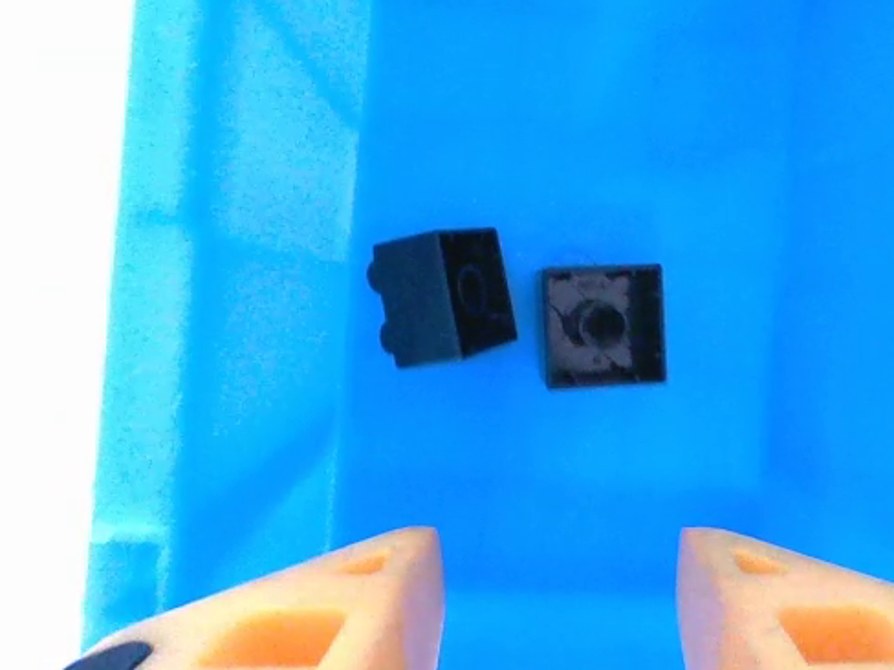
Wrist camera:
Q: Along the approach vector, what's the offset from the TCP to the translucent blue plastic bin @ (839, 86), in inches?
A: 5.2 inches
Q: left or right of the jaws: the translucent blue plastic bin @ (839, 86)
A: right
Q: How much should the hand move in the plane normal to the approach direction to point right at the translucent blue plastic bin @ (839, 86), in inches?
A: right: 3.0 inches / up: 1.5 inches
